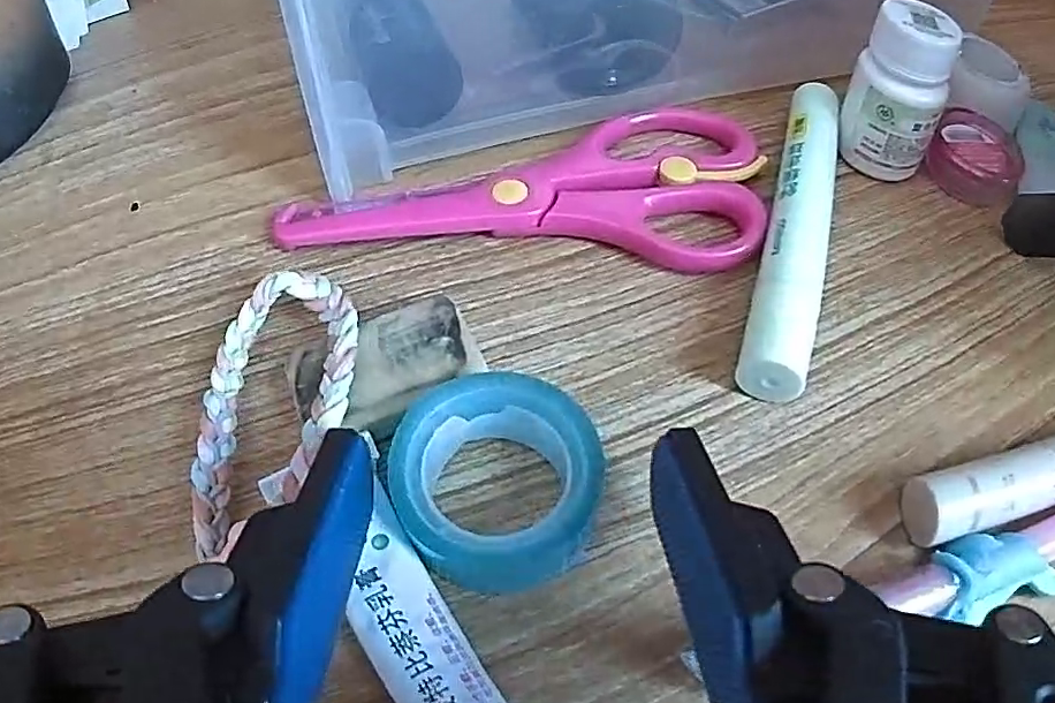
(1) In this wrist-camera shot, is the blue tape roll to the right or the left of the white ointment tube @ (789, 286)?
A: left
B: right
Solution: A: left
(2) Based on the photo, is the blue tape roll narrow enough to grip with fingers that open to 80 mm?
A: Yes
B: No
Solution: A: Yes
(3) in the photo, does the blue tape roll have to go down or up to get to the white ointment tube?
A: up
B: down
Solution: A: up
